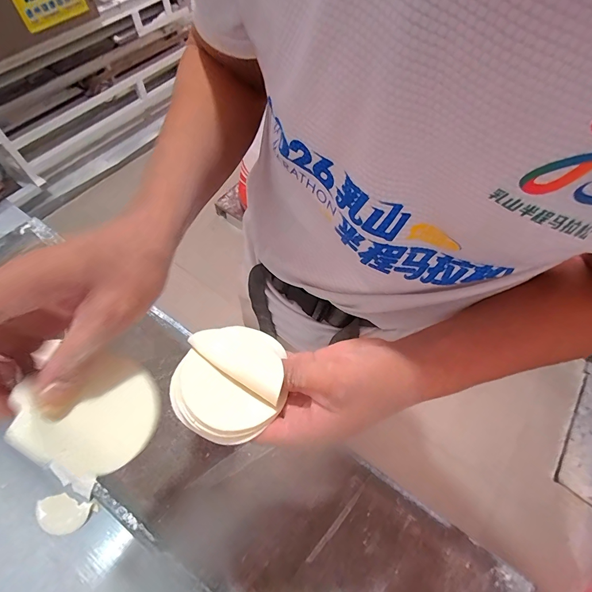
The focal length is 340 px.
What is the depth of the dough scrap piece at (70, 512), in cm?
49.0
